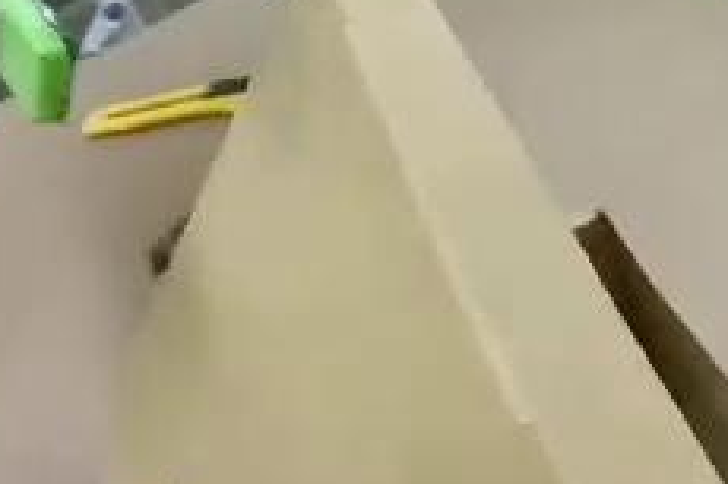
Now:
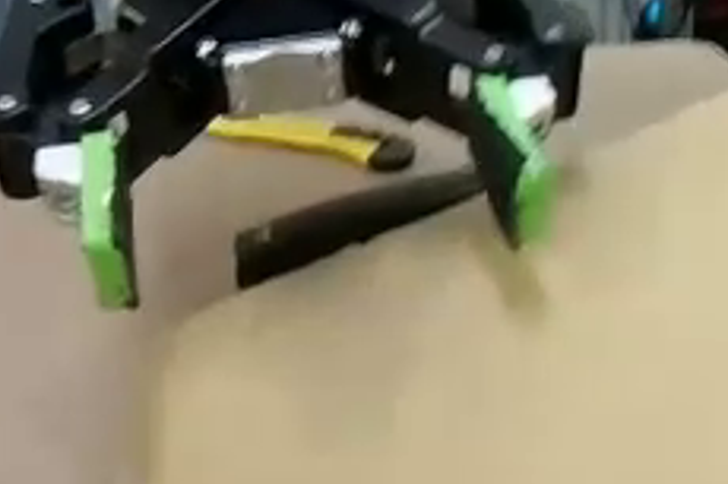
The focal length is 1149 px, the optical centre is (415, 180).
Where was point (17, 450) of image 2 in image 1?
out of view
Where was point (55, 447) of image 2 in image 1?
out of view
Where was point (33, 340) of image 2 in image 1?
[14, 415]
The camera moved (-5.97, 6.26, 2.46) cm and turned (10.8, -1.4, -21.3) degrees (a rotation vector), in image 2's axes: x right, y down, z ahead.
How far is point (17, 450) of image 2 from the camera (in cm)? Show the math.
Match in image 1: out of view, so can't triangulate
Estimated depth ≈ 40.9 cm
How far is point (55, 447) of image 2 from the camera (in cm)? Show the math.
Match in image 1: out of view, so can't triangulate
Estimated depth ≈ 41.1 cm
